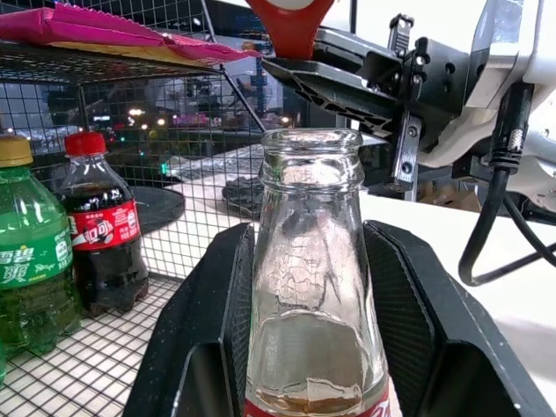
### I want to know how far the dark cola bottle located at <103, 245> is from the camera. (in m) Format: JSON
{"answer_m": 0.281}

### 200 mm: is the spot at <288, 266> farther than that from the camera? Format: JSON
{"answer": false}

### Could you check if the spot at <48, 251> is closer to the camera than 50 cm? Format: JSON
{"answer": true}

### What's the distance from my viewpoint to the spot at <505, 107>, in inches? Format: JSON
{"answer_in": 5.5}

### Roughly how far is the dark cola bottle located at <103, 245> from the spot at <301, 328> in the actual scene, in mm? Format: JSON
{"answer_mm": 238}

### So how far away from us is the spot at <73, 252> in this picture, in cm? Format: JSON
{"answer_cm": 27.9}

